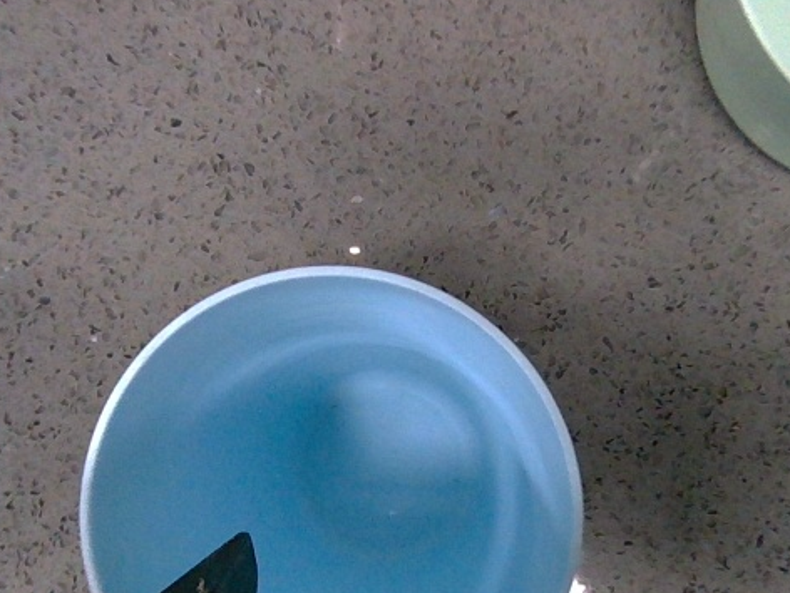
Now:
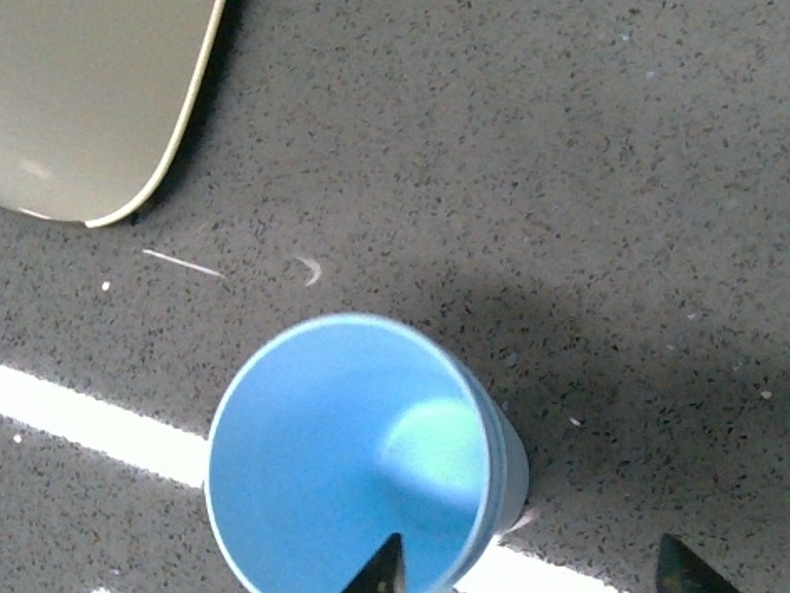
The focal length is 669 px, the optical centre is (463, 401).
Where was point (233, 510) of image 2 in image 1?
moved
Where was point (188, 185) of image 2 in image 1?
out of view
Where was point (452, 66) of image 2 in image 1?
out of view
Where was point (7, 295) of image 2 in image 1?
out of view
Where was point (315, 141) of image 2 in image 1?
out of view
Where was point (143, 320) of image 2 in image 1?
out of view
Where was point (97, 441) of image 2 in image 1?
out of view
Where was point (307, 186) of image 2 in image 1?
out of view
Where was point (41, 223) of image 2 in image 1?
out of view
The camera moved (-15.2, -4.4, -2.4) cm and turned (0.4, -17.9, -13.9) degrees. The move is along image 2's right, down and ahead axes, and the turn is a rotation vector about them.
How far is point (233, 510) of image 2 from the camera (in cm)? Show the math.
Same point in image 1: it moved, so can't triangulate
Depth: about 17.8 cm
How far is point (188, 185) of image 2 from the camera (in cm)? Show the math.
Same point in image 1: out of view, so can't triangulate
Depth: about 30.5 cm
